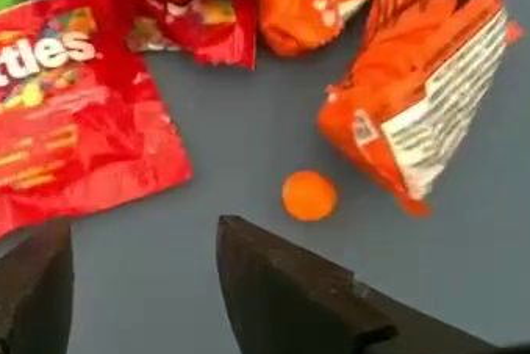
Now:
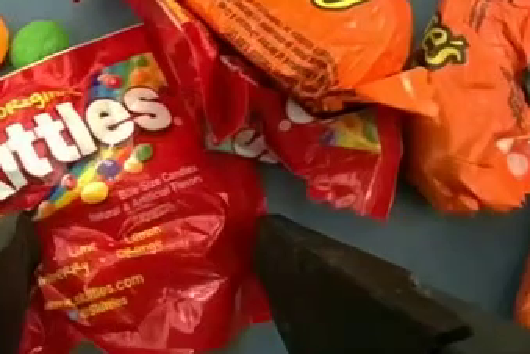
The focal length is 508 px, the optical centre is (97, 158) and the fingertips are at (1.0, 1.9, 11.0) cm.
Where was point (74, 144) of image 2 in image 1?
[24, 67]
